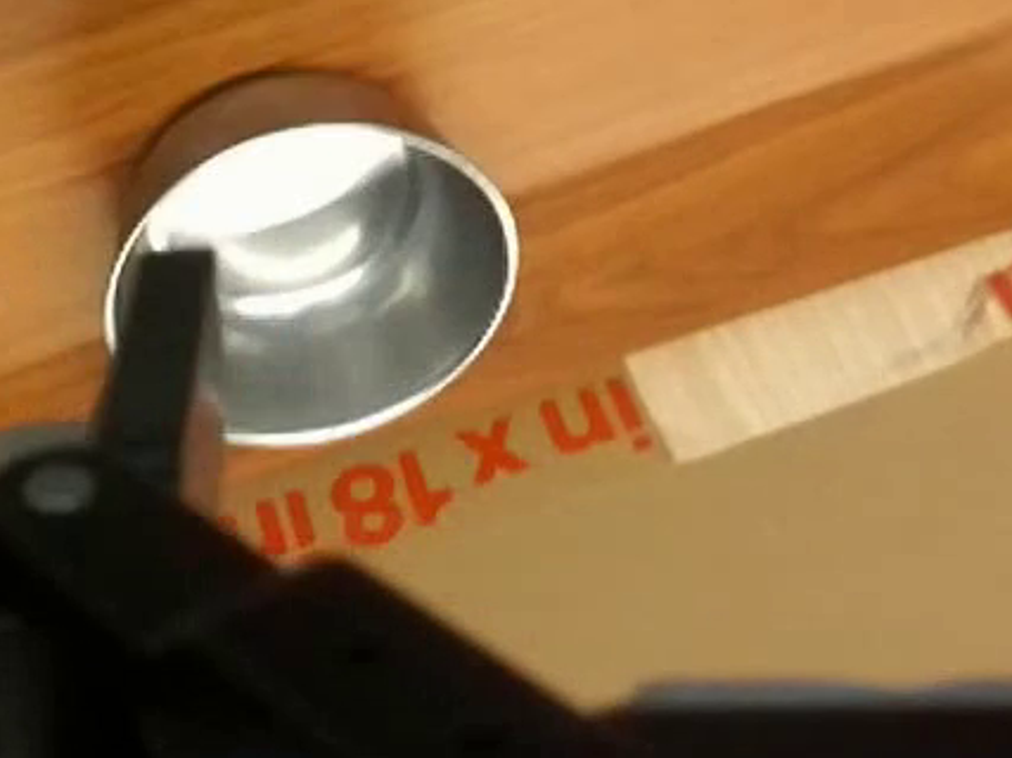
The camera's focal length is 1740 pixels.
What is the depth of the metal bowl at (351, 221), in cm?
52.2
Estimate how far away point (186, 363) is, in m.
0.133
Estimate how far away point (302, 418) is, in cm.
52.5
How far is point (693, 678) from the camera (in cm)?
56.2
